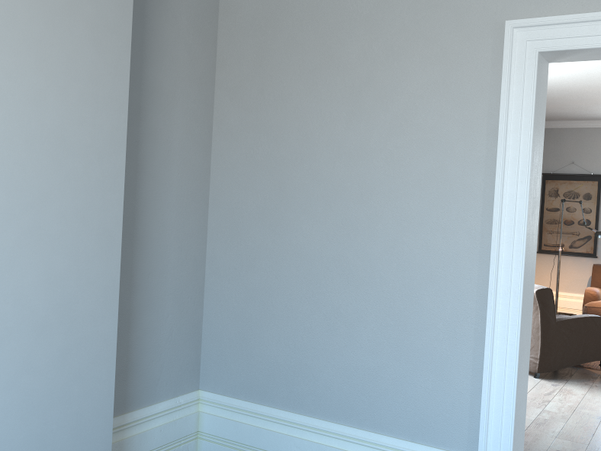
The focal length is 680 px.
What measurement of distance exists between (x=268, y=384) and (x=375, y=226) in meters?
1.00

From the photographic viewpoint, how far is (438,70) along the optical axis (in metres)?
3.01

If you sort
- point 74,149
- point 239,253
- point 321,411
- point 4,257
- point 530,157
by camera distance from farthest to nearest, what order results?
point 239,253 > point 321,411 > point 530,157 > point 74,149 > point 4,257

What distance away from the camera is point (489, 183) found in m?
2.90

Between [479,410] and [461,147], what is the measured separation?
1.13 m

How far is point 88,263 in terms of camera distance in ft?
8.46

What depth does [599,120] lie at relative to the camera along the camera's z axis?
927cm

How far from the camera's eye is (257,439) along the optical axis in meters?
3.44

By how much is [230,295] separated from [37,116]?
5.10ft

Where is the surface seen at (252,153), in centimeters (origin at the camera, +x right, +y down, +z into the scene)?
(-25, -38, 351)

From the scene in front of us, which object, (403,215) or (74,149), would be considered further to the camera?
(403,215)

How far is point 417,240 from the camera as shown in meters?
3.06

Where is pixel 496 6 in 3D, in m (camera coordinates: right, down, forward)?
(0.83, -0.93, 2.88)

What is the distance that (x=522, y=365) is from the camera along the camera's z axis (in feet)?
9.49

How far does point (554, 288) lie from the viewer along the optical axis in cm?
964

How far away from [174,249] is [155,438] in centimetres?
94

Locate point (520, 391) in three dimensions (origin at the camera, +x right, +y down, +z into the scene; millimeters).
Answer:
(931, 700, 2900)

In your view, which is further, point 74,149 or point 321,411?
point 321,411

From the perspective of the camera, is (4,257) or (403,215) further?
(403,215)

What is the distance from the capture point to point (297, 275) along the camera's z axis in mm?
3372

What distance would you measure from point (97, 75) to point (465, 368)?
6.39 feet

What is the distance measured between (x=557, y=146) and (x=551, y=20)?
736 centimetres

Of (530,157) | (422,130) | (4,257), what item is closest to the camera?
(4,257)
